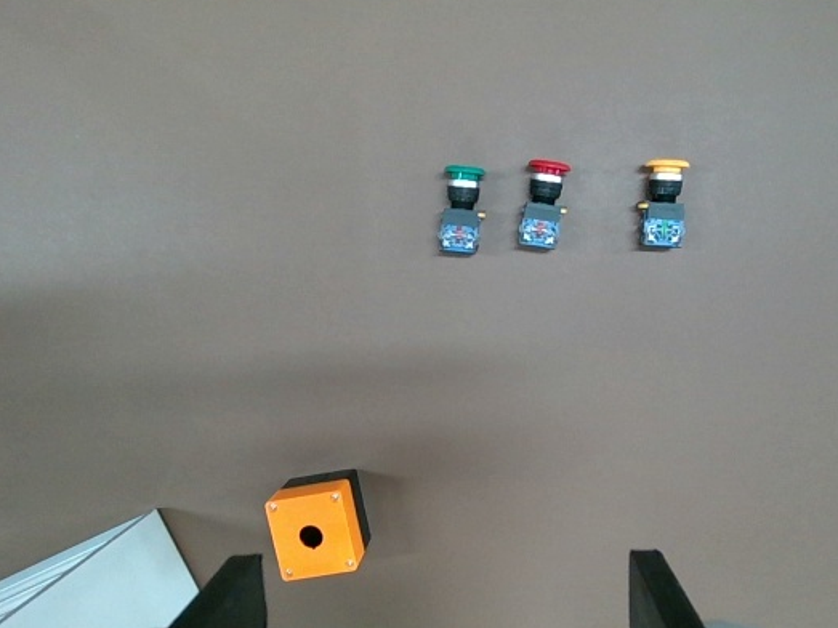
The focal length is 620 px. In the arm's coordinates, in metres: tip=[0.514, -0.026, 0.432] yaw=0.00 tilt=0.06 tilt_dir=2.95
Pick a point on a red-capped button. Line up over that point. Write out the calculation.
Red-capped button: at (542, 165)
Where the gripper would land: (498, 351)
Offset right in the picture: about 0.042 m
Offset up in the picture: about 0.170 m
Picture right, in the arm's axes = (cos(yaw), sin(yaw)) = (cos(0.00), sin(0.00)) = (1.000, 0.000)
Picture up, in the arm's axes = (-sin(yaw), cos(yaw)) = (0.000, 1.000)
Move = offset right * picture right + offset up * picture up = 0.042 * (1.000, 0.000) + 0.170 * (0.000, 1.000) = (0.042, 0.170) m
Goal = tip + move = (0.514, -0.026) + (0.042, 0.170) = (0.556, 0.144) m
Distance to move = sqrt(0.042^2 + 0.170^2) = 0.175 m
Already lined up (within 0.02 m)? 0.175 >= 0.02, so no
